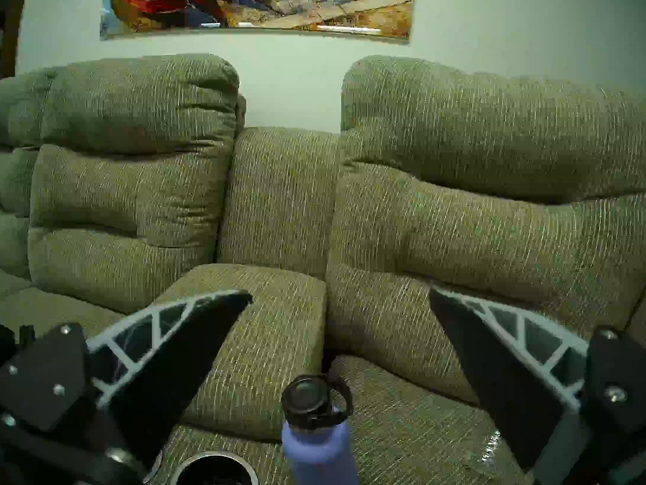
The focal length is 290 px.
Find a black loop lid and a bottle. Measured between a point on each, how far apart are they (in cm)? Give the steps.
Black loop lid: pixel (307, 407), depth: about 24.8 cm
Bottle: pixel (315, 429), depth: about 25.4 cm
Gap across the image: about 3.0 cm
Depth gap = 25.4 - 24.8 = 0.6 cm
Distance = sqrt(gap across the image^2 + depth gap^2) = sqrt(3.0^2 + 0.6^2) = 3.1 cm
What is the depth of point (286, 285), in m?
0.58
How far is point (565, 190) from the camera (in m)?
0.49
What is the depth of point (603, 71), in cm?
82.4
